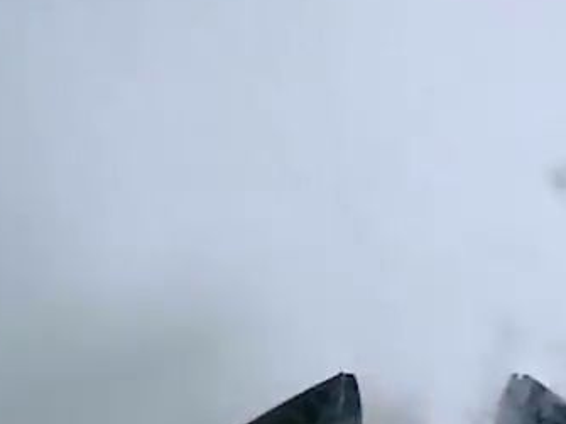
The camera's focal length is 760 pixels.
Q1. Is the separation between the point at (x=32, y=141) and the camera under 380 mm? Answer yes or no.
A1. Yes

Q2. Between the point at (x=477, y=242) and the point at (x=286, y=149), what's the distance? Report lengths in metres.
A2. 0.075 m

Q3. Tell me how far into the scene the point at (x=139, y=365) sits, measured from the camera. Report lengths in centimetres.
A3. 26.0 cm

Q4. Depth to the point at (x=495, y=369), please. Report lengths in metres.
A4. 0.236 m

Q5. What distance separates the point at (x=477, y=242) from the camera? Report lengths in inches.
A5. 9.8 in

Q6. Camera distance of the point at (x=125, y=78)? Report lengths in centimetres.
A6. 29.3 cm

